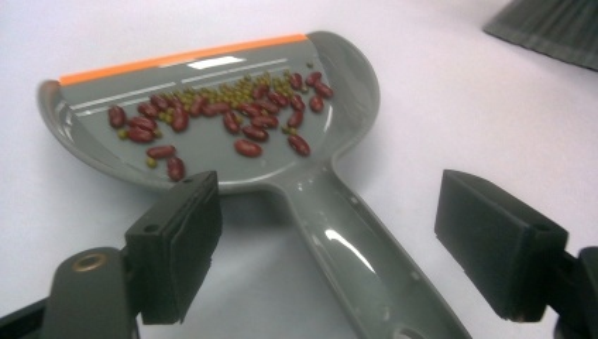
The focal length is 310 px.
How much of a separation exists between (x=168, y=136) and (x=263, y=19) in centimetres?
15.6

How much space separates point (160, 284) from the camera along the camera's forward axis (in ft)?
0.21

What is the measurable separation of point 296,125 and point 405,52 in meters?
0.14

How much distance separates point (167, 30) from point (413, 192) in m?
0.22

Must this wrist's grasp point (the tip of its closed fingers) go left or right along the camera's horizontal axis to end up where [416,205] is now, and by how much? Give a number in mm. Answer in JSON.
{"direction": "right", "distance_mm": 53}

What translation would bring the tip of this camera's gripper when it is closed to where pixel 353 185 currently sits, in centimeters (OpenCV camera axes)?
(2.0, 0.1, 5.3)

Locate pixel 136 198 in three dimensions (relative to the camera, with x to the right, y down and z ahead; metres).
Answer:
(-0.079, 0.014, 0.147)

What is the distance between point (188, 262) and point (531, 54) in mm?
341

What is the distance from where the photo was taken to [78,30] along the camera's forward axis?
0.23 meters

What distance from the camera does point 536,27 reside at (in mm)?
306

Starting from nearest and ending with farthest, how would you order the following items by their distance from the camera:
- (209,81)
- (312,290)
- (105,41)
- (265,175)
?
1. (312,290)
2. (265,175)
3. (209,81)
4. (105,41)

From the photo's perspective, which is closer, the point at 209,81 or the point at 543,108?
the point at 209,81

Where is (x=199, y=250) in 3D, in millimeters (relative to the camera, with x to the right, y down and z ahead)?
(-26, 21, 79)

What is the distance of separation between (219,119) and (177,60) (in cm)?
6.1

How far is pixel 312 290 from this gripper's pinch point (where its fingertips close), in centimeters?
4.7

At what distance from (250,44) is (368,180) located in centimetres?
13.7

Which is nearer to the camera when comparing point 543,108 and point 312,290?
point 312,290

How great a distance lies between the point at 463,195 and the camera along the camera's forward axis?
8.3 cm

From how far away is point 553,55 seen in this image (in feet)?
0.91

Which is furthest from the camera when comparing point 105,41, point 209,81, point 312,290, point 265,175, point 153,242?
point 105,41

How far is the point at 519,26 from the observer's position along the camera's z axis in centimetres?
30.5

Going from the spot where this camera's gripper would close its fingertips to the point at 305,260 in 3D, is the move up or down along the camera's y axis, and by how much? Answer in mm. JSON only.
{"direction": "down", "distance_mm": 33}

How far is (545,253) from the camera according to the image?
0.06m

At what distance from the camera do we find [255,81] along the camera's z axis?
0.21m

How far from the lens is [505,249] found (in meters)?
0.07

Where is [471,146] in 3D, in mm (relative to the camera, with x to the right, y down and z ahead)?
(111, -15, 195)

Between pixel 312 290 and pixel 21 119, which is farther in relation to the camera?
pixel 21 119
